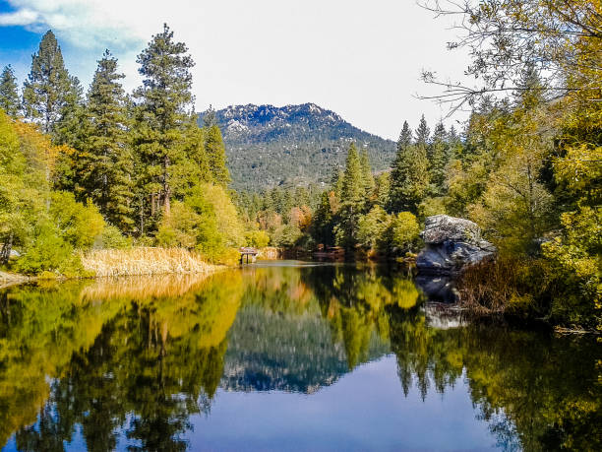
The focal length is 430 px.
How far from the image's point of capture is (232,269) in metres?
37.9

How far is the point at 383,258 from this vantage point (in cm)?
5747

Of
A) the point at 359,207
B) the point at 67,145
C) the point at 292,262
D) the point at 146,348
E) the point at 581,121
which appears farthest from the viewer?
the point at 359,207

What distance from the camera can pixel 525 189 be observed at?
22000 millimetres

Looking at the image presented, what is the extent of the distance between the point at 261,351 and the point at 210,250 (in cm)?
2450

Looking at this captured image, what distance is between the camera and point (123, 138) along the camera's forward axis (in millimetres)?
33875

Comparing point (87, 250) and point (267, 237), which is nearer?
point (87, 250)

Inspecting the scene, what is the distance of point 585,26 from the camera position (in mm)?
6270

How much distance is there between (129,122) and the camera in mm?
35156

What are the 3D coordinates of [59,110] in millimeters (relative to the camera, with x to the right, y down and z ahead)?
(-25178, -11999, 44406)

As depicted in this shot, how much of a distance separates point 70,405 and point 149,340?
4230 millimetres

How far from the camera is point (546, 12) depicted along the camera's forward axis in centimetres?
639

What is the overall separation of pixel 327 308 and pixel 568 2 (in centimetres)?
1298

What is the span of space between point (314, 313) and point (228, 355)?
6520mm

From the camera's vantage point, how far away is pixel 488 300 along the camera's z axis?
14719mm

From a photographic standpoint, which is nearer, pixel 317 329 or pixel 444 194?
pixel 317 329

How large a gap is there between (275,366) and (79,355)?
4185mm

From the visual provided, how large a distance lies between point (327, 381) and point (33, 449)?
16.8ft

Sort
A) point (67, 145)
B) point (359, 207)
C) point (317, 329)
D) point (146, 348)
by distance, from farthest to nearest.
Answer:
point (359, 207) > point (67, 145) > point (317, 329) > point (146, 348)

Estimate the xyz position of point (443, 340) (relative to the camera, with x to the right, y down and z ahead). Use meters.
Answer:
(3.71, 2.98, 11.12)

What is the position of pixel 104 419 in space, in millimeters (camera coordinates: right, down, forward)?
(-2766, 2718, 6004)

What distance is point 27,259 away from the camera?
23.3m

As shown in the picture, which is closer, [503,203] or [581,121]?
[581,121]
